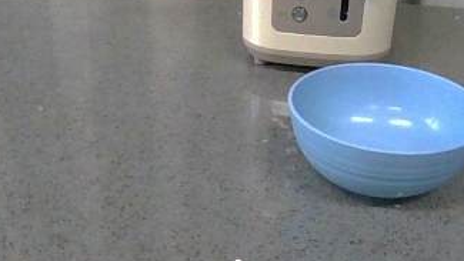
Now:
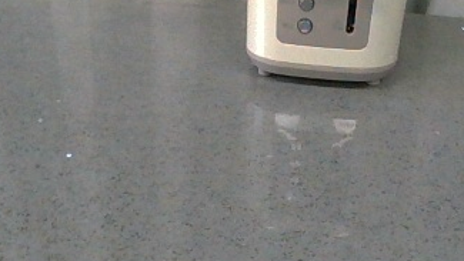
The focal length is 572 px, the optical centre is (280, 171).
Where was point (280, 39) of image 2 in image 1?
[275, 27]
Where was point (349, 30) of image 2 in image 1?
[342, 18]
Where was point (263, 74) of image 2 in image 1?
[259, 63]
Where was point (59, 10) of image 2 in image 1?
[57, 3]
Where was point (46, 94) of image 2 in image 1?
[46, 84]
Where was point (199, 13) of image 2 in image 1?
[195, 5]
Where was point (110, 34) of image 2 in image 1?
[108, 26]
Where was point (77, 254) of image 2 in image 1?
[79, 233]
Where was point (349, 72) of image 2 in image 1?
[343, 59]
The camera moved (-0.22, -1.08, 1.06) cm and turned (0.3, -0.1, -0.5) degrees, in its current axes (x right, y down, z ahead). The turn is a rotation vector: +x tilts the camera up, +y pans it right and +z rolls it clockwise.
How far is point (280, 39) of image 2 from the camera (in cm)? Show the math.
Same point in image 1: (275, 27)
Lens distortion: small
Corrected for the turn = (275, 27) rotated by (-0.3, 0.1, 0.5) degrees = (277, 30)
Disparity in y = 30 - 39 = -9 px, too small to triangulate
Depth by eye ~ 53.5 cm
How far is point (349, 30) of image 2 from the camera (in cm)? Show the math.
Same point in image 1: (342, 18)
Lens distortion: small
Corrected for the turn = (342, 18) rotated by (-0.3, 0.1, 0.5) degrees = (344, 22)
Disparity in y = 22 - 30 = -8 px, too small to triangulate
Depth by eye ~ 52.2 cm
